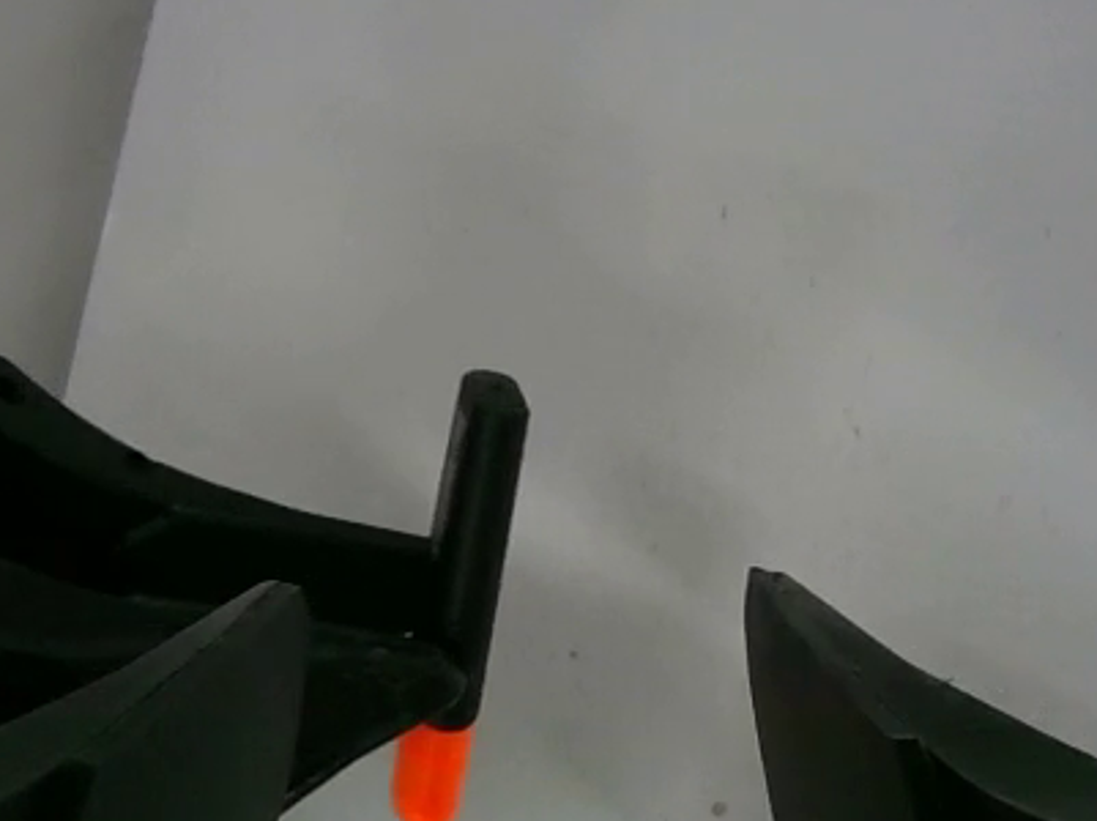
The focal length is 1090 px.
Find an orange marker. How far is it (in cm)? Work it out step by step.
Location: (433, 753)
Edges: (394, 776), (462, 784)
Span in pixels = √((462 - 394)² + (784 - 776)²) = 68 px
Actual span ≈ 1.5 cm
Depth = focal length · actual span / span in pixels = 1090 · 1.5 / 68 = 24.0 cm
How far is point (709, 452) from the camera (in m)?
0.318
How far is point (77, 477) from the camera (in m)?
0.218
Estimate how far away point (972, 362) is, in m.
0.262
